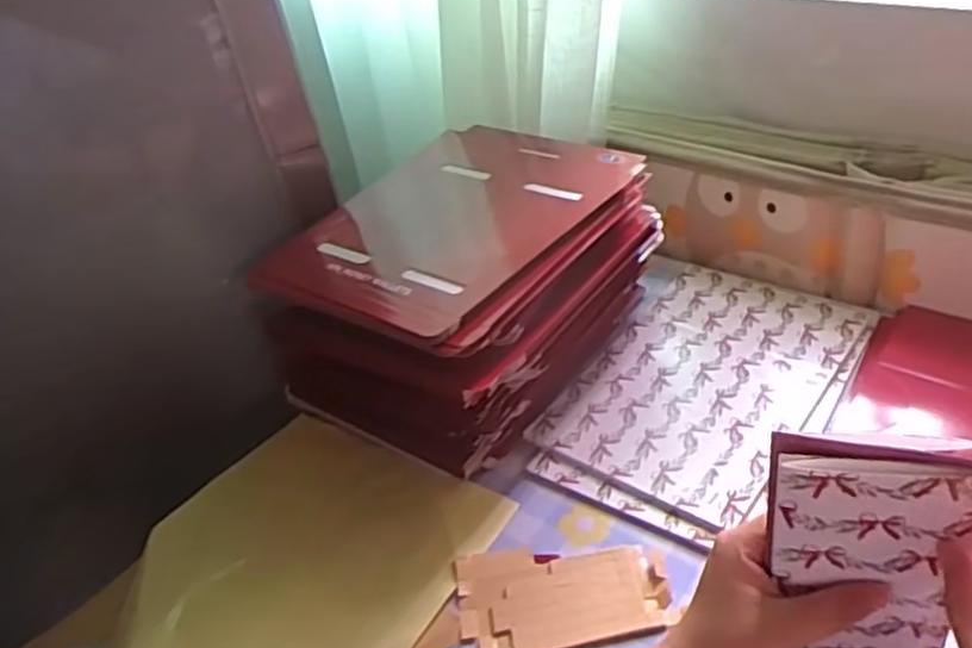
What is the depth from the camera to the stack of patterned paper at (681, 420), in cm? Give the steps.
Opposite edges: (752, 278), (639, 521)
True size across the line of sight ≈ 21.2 cm
Size in the image = √((752 − 639)² + (521 − 278)²) = 268 px
Focal length ≈ 790 px
Distance from the camera = focal length × true size ÷ size in the image = 790 × 21.2 ÷ 268 = 62.5 cm
